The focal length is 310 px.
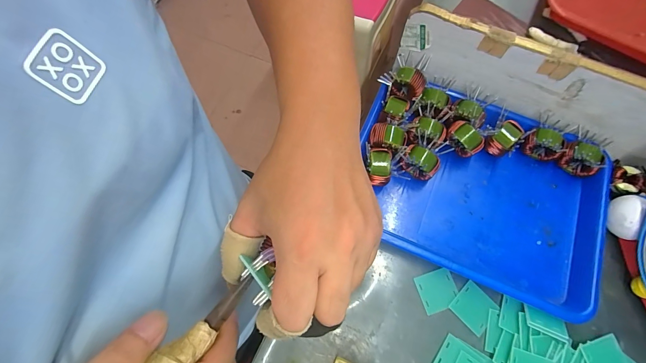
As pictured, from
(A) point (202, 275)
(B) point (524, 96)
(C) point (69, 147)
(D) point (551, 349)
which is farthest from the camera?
(B) point (524, 96)

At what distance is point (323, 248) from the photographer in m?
0.179

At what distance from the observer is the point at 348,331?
14.37 inches

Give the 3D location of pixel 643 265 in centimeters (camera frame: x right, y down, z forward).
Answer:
(39.1, 10.3, 37.1)

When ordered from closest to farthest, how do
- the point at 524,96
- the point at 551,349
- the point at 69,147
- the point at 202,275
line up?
the point at 69,147
the point at 202,275
the point at 551,349
the point at 524,96

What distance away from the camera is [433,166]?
1.335ft

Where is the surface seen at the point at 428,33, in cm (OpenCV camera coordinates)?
(13.9, -19.5, 40.1)

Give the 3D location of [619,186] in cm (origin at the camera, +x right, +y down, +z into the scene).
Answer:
(40.3, 0.6, 41.2)

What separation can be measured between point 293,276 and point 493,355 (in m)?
0.315

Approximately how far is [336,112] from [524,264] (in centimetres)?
34.3

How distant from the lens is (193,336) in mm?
203

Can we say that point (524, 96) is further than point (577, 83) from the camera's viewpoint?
Yes

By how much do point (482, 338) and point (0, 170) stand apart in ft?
1.460

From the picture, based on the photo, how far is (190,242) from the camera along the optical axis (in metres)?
0.276

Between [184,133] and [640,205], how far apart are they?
1.677 ft

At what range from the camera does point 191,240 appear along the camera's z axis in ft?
0.907

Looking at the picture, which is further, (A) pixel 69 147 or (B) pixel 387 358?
(B) pixel 387 358

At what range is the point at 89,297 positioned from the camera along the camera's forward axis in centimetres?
22.4

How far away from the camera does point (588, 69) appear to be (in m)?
0.353

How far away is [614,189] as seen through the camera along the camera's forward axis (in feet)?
1.367

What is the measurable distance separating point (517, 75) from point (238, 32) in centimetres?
156.2

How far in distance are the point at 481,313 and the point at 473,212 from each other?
0.124 meters

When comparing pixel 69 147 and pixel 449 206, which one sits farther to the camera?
pixel 449 206
